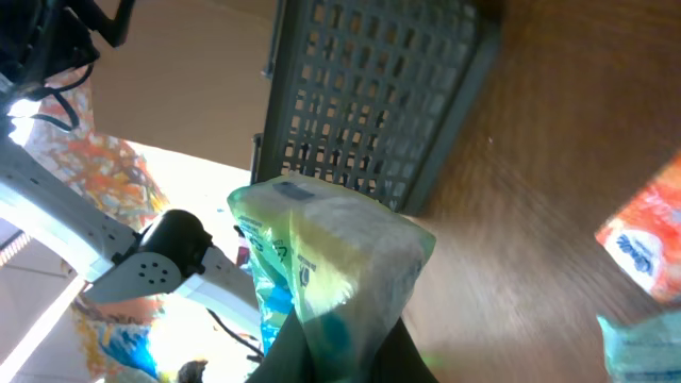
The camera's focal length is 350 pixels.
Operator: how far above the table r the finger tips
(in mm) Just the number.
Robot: 214
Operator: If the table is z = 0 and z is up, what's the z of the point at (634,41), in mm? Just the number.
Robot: 0
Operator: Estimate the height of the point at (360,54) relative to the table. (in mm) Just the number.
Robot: 177
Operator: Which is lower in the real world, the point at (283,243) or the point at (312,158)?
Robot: point at (312,158)
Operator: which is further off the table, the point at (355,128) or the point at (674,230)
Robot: point at (355,128)
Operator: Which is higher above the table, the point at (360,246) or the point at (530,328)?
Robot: point at (360,246)
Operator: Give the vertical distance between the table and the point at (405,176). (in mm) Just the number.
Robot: 52
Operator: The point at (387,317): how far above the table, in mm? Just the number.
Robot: 210
